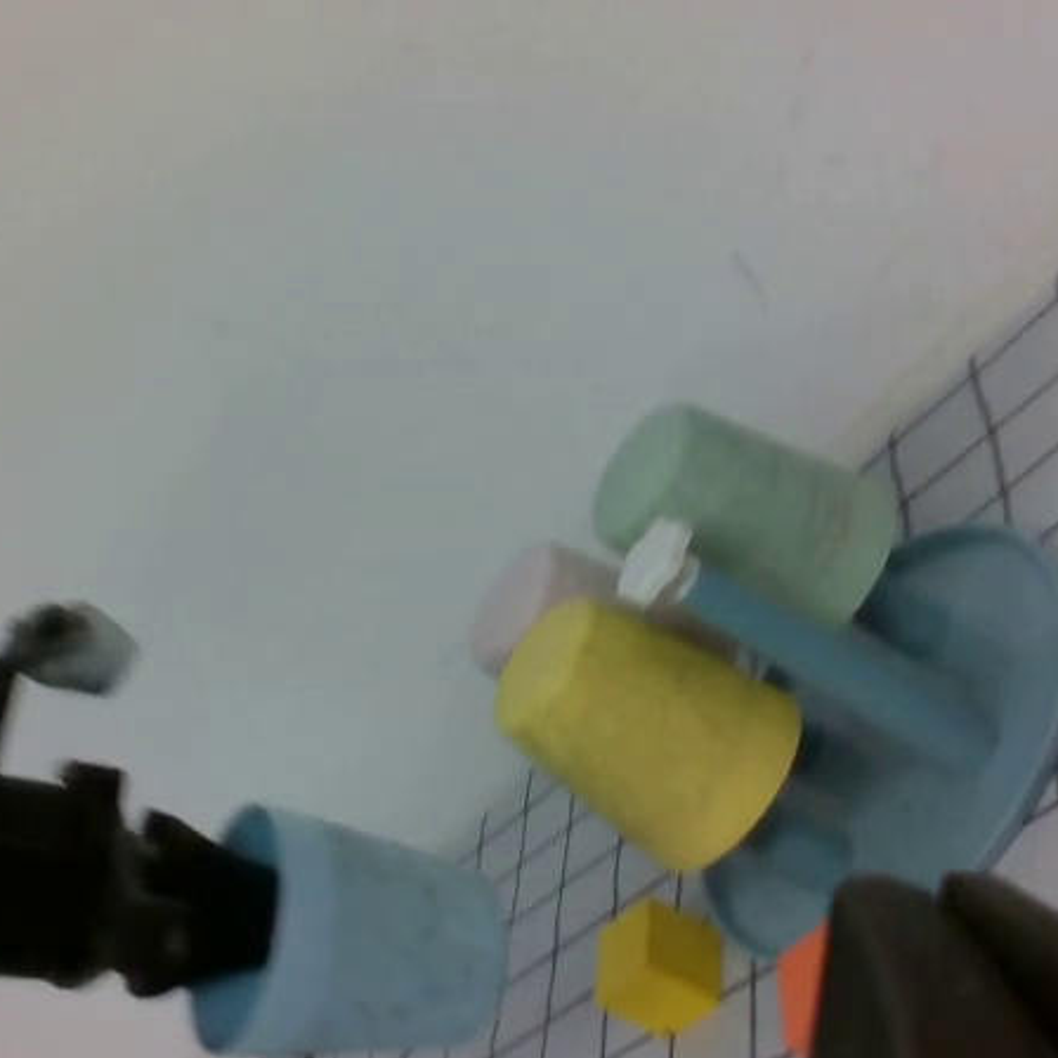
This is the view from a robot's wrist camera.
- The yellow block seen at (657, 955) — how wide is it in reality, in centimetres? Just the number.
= 4.6
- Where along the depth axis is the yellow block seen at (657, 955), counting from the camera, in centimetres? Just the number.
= 50.3
